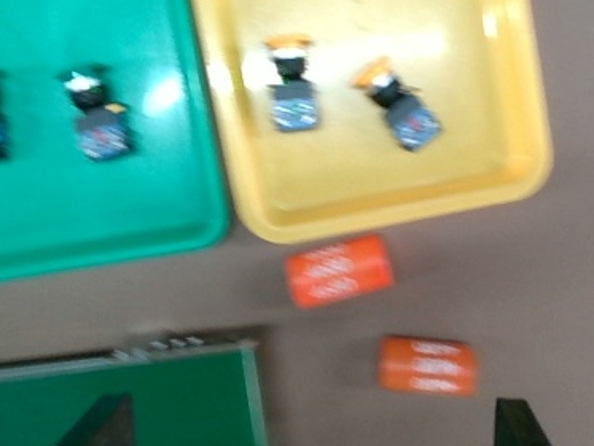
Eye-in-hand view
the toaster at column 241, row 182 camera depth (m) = No toaster visible
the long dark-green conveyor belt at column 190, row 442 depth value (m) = 0.516
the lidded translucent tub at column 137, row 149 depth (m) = No lidded translucent tub in this image
